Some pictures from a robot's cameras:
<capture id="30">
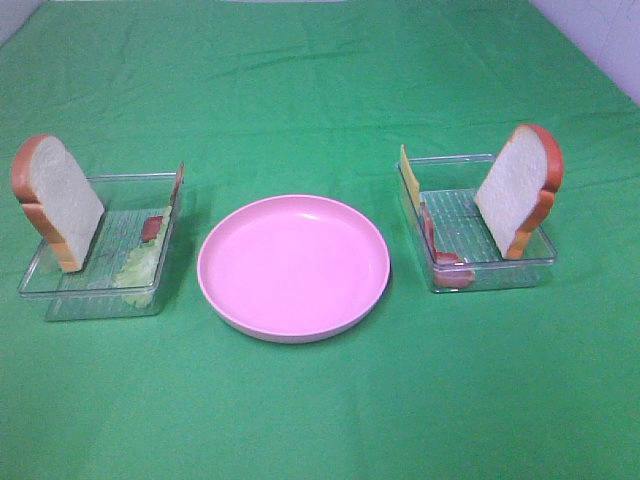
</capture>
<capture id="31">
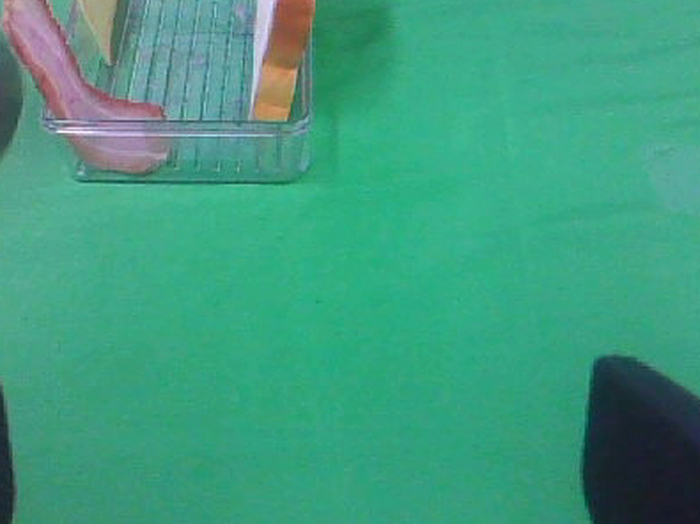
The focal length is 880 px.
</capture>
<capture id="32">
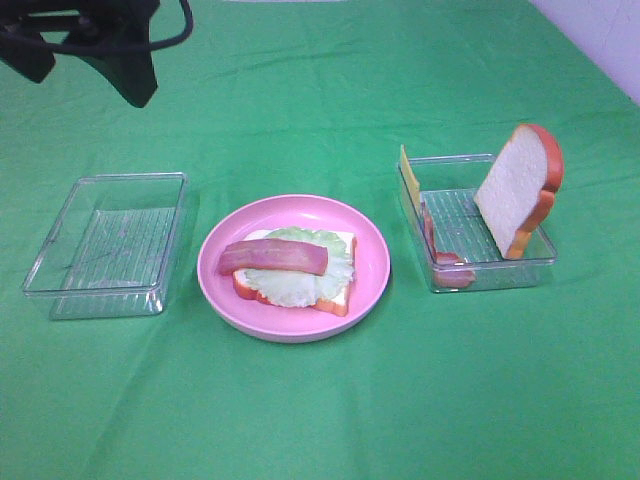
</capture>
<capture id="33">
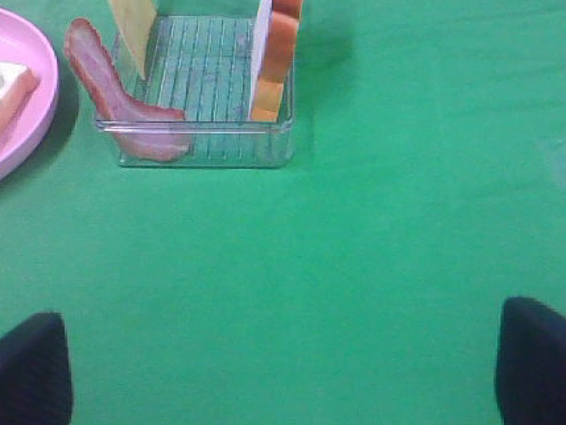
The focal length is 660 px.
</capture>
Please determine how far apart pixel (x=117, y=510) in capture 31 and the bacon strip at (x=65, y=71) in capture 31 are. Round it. 8 in.
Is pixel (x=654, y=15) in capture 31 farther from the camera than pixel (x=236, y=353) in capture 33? Yep.
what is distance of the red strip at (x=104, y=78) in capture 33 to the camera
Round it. 17 in.
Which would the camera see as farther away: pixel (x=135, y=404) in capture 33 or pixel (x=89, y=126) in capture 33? Pixel (x=89, y=126) in capture 33.
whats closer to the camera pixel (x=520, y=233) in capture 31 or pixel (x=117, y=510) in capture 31 Pixel (x=117, y=510) in capture 31.
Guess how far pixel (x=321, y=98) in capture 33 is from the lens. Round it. 20 in.
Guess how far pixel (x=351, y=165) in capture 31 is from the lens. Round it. 18 in.
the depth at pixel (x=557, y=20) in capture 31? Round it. 22 in.
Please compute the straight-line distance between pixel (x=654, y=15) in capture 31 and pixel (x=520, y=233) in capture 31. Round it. 8 in.
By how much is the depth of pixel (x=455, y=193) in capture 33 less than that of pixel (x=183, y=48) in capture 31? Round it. 3 in.
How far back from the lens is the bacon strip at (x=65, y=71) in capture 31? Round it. 17 in.
